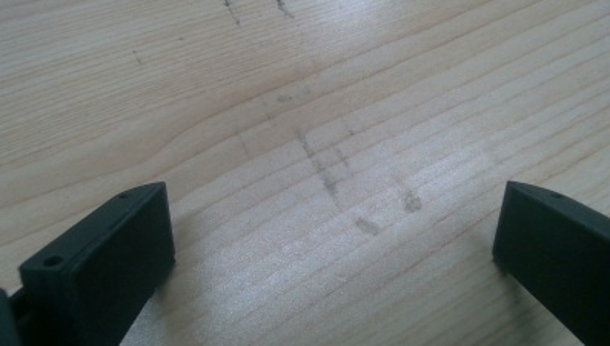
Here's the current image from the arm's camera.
The camera is separated from the spot at pixel (443,322) by 0.095 metres.
From the viewpoint, the spot at pixel (331,56) is farther than the spot at pixel (437,212) by approximately 0.027 metres.
The spot at pixel (251,280) has a depth from the camera of 0.099 metres.
The spot at pixel (348,312) lies at roughly 0.096 metres from the camera.
